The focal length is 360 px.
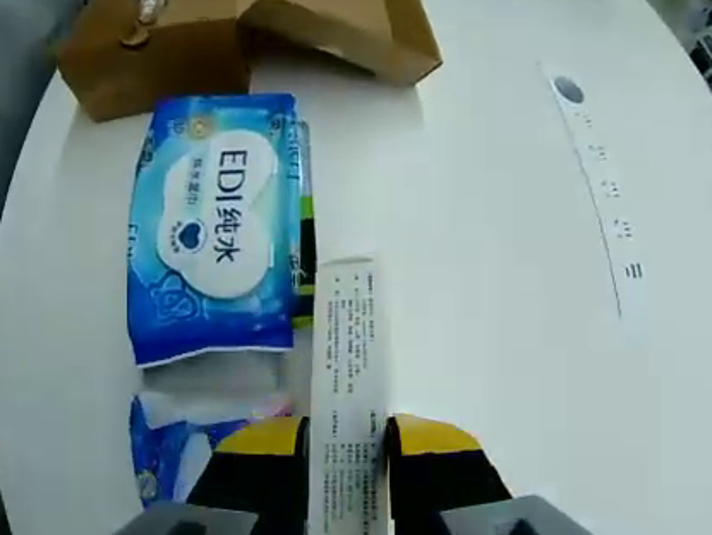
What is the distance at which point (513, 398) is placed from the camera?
0.226 m

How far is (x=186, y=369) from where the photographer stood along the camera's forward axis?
209 mm

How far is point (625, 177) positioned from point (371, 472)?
1.241 ft

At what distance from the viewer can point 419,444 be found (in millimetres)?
89

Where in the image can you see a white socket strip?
(596,180)

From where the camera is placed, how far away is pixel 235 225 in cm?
20.2

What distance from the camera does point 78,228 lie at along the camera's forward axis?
224 mm

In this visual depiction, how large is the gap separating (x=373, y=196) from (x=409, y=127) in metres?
0.073

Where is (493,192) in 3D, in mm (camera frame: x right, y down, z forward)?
(109, -59, 268)

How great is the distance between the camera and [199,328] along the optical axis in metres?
0.186

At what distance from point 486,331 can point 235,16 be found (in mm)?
274

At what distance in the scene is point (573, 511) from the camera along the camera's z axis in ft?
0.667

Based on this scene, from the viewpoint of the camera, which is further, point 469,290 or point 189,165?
point 469,290

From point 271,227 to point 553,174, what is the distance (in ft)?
0.808

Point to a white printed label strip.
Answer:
[349,371]

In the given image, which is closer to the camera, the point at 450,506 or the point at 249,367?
the point at 450,506

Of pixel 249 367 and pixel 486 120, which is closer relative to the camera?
pixel 249 367

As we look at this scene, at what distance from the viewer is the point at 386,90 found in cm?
28.6

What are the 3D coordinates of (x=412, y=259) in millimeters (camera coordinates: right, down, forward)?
(39, -5, 246)
